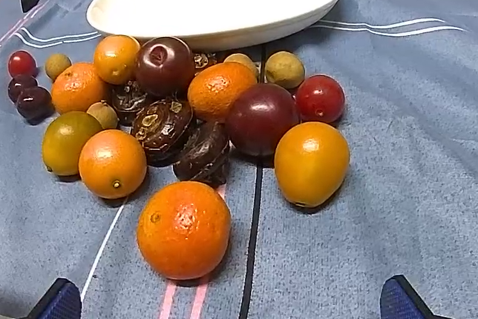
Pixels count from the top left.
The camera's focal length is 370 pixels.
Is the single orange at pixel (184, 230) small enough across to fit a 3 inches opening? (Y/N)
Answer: Y.
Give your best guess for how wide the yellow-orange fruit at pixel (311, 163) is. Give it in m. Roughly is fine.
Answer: 0.04 metres.
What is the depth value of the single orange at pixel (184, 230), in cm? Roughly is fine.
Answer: 14 centimetres.
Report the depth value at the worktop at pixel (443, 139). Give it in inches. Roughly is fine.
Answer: 8 inches.
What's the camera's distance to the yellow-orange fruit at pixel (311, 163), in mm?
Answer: 166 millimetres.
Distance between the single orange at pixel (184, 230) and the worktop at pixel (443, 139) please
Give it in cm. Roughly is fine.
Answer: 16 centimetres.
